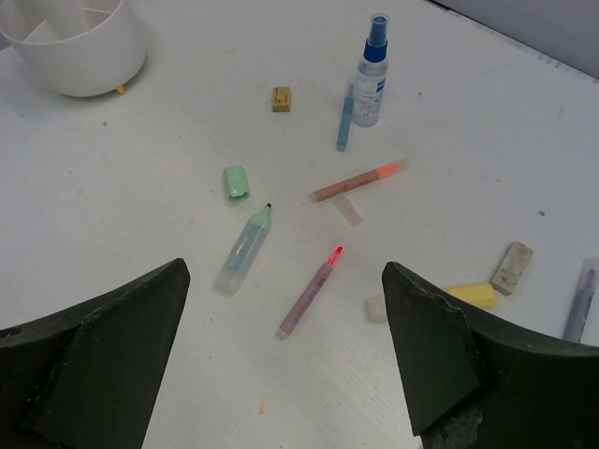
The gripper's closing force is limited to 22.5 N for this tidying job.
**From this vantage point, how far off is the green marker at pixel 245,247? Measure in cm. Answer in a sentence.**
The green marker at pixel 245,247 appears at a camera distance of 36.8 cm.

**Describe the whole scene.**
Various small items, including pen-like sticks, small blocks and a clear bottle with a blue top, are scattered over a pale tabletop. A white container stands in the upper left corner. Two dark gripper jaws reach in from the bottom of the view.

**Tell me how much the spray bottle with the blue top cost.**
Can't tell from the photo.

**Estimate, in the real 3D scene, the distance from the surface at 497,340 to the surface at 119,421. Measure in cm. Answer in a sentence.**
The surface at 497,340 and the surface at 119,421 are 9.4 cm apart.

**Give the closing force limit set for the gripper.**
The closing force limit is 22.5 N.

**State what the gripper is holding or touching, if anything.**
The gripper doesn't appear to be holding anything; its dark jaws are open above the table.

